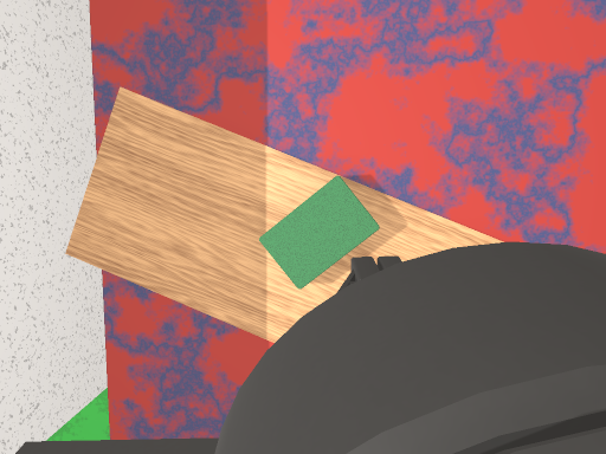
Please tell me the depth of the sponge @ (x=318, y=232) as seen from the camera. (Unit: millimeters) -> 442 mm.
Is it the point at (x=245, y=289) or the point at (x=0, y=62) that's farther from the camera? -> The point at (x=0, y=62) sits farther back.
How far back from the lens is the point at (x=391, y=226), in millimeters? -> The point at (x=391, y=226) sits about 467 mm away.
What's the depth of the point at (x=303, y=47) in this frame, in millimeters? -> That's 457 mm.
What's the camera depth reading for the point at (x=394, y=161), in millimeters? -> Its depth is about 461 mm.
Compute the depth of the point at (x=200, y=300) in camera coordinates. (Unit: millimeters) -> Estimated at 496 mm.
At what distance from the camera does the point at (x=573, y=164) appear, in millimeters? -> It's about 444 mm away.
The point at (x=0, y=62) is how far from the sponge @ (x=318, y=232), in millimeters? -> That's roughly 593 mm.
